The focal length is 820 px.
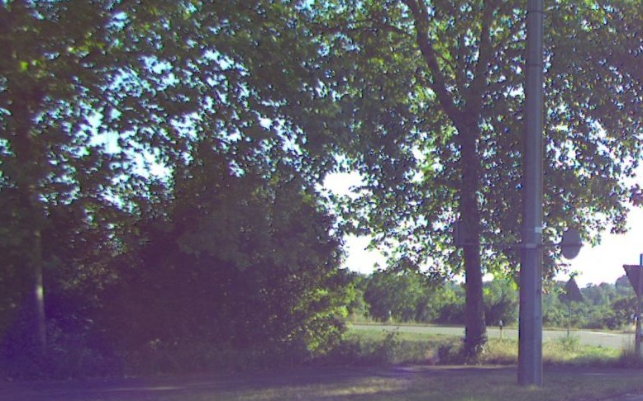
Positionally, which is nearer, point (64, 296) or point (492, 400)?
point (492, 400)

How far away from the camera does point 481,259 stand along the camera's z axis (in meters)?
25.8

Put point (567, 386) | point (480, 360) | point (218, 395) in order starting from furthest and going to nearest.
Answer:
point (480, 360)
point (567, 386)
point (218, 395)

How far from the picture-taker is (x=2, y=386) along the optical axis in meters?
14.9

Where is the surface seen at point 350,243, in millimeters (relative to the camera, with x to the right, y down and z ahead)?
(883, 1221, 24698)

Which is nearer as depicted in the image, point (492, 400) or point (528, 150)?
point (492, 400)

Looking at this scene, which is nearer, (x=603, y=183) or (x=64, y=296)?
(x=64, y=296)

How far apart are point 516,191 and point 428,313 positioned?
4302cm

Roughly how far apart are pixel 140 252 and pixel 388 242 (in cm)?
703

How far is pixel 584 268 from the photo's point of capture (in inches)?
972

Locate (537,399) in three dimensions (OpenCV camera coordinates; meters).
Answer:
(3.46, 3.08, 12.71)

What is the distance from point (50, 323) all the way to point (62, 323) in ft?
1.59

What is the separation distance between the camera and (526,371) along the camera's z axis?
1589cm

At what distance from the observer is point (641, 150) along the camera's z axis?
2326 cm

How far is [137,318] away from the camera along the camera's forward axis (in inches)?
851

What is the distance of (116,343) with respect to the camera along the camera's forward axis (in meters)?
20.4

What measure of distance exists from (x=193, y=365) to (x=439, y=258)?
9.26m

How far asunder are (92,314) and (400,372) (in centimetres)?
742

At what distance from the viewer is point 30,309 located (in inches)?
653

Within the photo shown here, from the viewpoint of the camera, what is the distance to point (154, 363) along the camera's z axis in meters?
17.8

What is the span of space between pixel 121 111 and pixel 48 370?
5253mm

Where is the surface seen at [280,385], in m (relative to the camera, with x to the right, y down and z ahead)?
(-0.72, 3.21, 14.98)

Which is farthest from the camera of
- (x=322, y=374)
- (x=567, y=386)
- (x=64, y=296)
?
(x=64, y=296)
